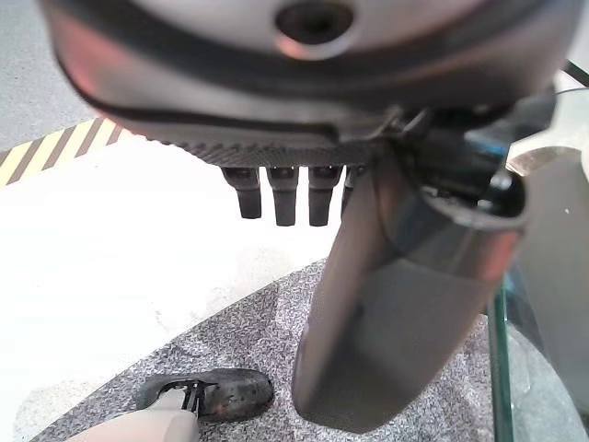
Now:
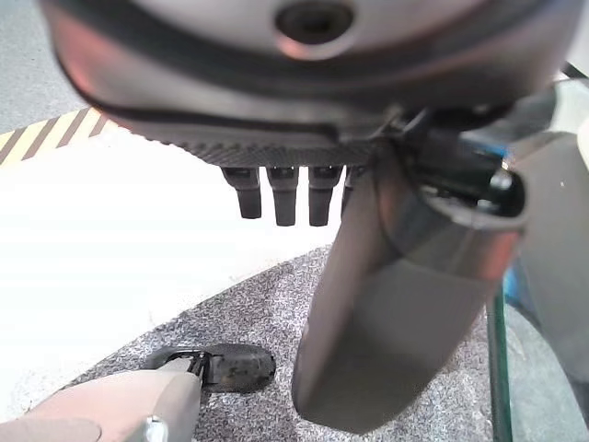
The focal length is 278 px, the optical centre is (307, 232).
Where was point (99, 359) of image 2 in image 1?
[91, 391]
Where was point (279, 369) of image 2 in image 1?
[277, 393]
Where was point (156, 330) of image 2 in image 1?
[149, 357]
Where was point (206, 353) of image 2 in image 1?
[200, 382]
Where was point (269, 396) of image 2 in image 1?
[267, 422]
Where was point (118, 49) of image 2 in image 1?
on the gripper
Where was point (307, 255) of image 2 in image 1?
[303, 271]
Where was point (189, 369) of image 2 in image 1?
[184, 404]
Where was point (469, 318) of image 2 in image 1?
on the gripper
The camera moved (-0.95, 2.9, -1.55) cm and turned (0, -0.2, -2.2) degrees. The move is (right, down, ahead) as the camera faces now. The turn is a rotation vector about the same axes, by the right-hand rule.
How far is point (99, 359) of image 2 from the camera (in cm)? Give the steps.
In image 1: (91, 391)
Lens distortion: small
Corrected for the turn = (91, 391) rotated by (0, 0.2, 2.2) degrees = (87, 382)
Parallax in y = 382 − 359 = 23 px
Pixels from centre = 382 − 232 = 150 px
Depth = (focal length × move down − pixels from centre × move ahead) ÷ parallax = (278 × 2.9 − 150 × (-1.55)) ÷ 23 = (806.2 − (-232.5)) ÷ 23 = 1038.7 ÷ 23 = 45.2 cm
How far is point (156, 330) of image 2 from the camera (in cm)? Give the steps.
In image 1: (149, 357)
Lens distortion: small
Corrected for the turn = (149, 357) rotated by (0, 0.2, 2.2) degrees = (146, 351)
Parallax in y = 351 − 330 = 21 px
Pixels from centre = 351 − 232 = 119 px
Depth = (focal length × move down − pixels from centre × move ahead) ÷ parallax = (278 × 2.9 − 119 × (-1.55)) ÷ 21 = (806.2 − (-184.45)) ÷ 21 = 990.65 ÷ 21 = 47.2 cm
